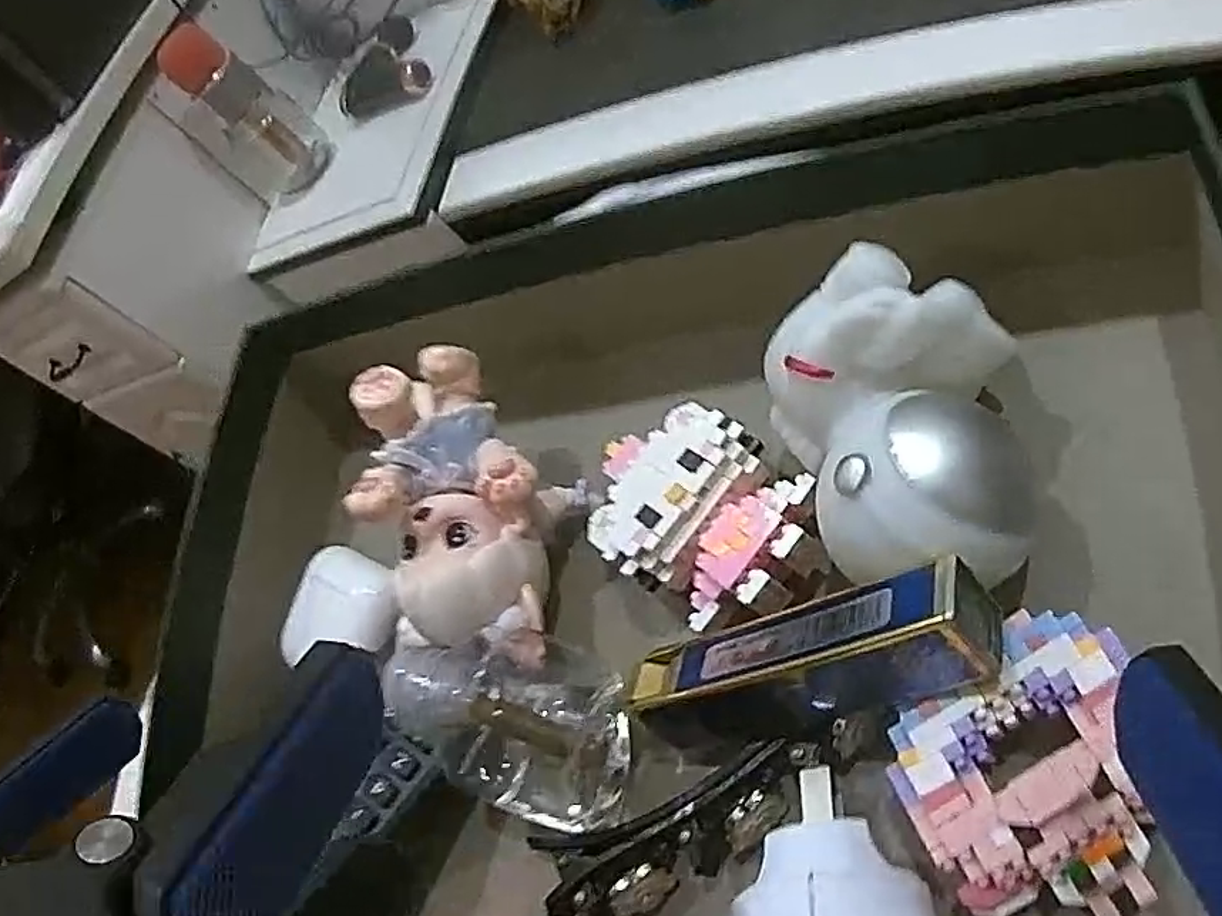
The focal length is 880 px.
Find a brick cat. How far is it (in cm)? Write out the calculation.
Location: (697, 513)
Opposite edges: (654, 588), (761, 453)
Size in the image = √((761 - 654)² + (588 - 453)²) = 172 px
Physical size ≈ 3.9 cm
Distance = focal length × physical size / size in the image = 880 × 3.9 / 172 = 20.0 cm
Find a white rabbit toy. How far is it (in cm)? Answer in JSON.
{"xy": [903, 413], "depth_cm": 16.3}
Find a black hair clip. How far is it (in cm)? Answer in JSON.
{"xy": [675, 834], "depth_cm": 17.6}
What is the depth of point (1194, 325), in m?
0.19
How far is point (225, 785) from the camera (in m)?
0.07
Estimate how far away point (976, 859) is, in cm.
14.2
